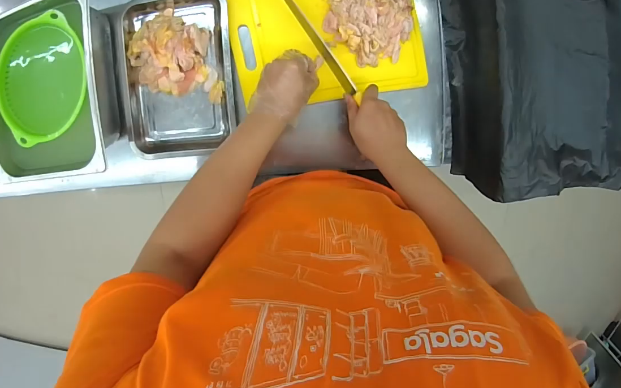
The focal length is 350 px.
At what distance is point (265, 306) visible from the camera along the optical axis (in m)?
0.234

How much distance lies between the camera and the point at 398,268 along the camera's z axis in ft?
0.992

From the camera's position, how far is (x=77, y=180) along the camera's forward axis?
62.4 cm

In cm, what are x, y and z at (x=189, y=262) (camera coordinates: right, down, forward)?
(-14.2, 8.2, 39.1)

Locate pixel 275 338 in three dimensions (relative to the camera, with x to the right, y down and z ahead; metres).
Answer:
(-0.021, 0.095, 0.213)

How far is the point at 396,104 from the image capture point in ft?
2.084

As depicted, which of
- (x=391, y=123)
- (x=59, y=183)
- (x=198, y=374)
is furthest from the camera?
(x=59, y=183)

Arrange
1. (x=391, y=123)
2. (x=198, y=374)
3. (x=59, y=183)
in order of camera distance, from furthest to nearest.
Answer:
(x=59, y=183) > (x=391, y=123) > (x=198, y=374)

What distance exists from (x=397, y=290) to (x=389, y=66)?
458 millimetres

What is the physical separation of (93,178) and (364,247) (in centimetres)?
60.3

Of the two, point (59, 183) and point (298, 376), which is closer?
point (298, 376)

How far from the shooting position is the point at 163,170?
0.645 metres

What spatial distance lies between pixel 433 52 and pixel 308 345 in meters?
0.604

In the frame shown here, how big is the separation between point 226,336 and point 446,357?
0.484 ft

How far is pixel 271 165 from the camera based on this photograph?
25.33 inches

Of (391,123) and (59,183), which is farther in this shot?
(59,183)

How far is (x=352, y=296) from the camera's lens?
266 millimetres

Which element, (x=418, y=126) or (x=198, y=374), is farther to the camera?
(x=418, y=126)

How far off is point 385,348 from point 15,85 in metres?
0.702

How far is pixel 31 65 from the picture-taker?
0.440 meters

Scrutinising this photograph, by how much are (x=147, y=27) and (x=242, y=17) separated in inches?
6.85

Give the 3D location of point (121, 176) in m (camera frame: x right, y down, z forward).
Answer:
(-0.384, -0.037, 0.635)

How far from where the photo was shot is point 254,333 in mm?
215
